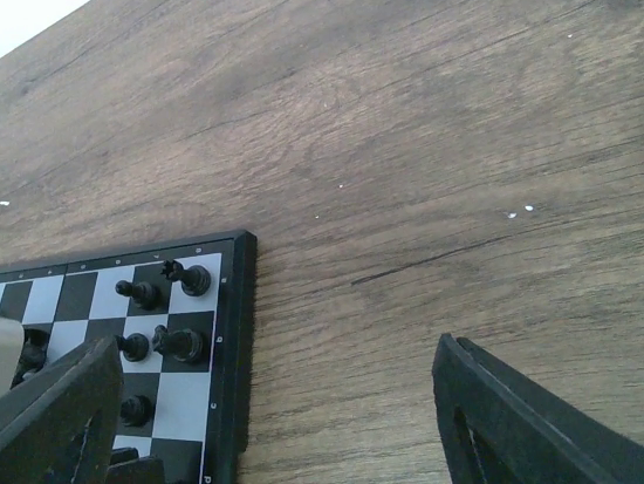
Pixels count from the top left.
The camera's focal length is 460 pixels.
Input: Which is nearer the fingertip pads, the board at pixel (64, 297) or the black pawn at pixel (194, 279)?
Output: The black pawn.
